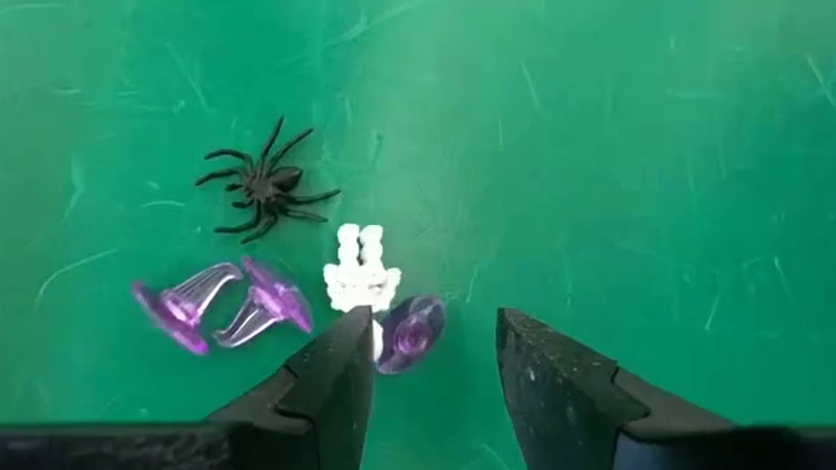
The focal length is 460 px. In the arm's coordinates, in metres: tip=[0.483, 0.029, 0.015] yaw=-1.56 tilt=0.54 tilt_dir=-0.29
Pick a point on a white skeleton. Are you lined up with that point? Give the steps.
White skeleton: pixel (361, 277)
Spot straight below the gripper: (422, 327)
Offset right in the picture ≈ -0.017 m
Offset up in the picture ≈ 0.013 m
Picture right, in the arm's axes = (cos(yaw), sin(yaw)) = (cos(-1.56), sin(-1.56)) = (0.011, -1.000)
Picture up, in the arm's axes = (-sin(yaw), cos(yaw)) = (1.000, 0.011)
Move = offset right × picture right + offset up × picture up = -0.017 × (0.011, -1.000) + 0.013 × (1.000, 0.011) = (0.013, 0.017) m
Goal = tip + move = (0.483, 0.029) + (0.013, 0.017) = (0.496, 0.046) m
Length of the move = √(0.013² + 0.017²) = 0.021 m
Lined up (within 0.02 m)? 0.021 ≥ 0.02, so no
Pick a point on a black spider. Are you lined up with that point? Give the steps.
Black spider: pixel (265, 185)
Spot straight below the gripper: (422, 327)
Offset right in the picture ≈ -0.043 m
Offset up in the picture ≈ 0.037 m
Picture right, in the arm's axes = (cos(yaw), sin(yaw)) = (cos(-1.56), sin(-1.56)) = (0.011, -1.000)
Picture up, in the arm's axes = (-sin(yaw), cos(yaw)) = (1.000, 0.011)
Move = offset right × picture right + offset up × picture up = -0.043 × (0.011, -1.000) + 0.037 × (1.000, 0.011) = (0.037, 0.043) m
Goal = tip + move = (0.483, 0.029) + (0.037, 0.043) = (0.520, 0.072) m
Length of the move = √(0.037² + 0.043²) = 0.057 m
Lined up (within 0.02 m)? 0.057 ≥ 0.02, so no
